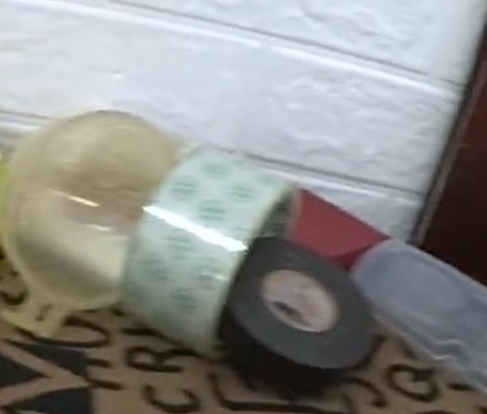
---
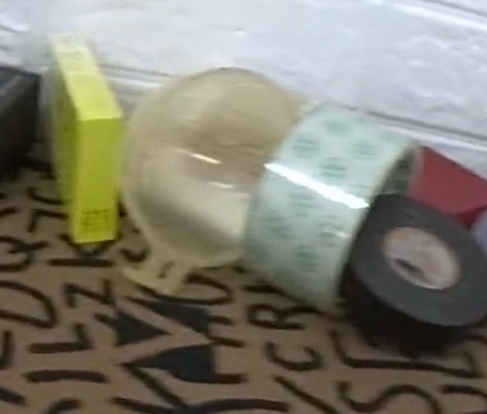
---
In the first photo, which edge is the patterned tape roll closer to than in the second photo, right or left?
left

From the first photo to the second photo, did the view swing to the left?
yes

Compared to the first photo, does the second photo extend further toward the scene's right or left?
left

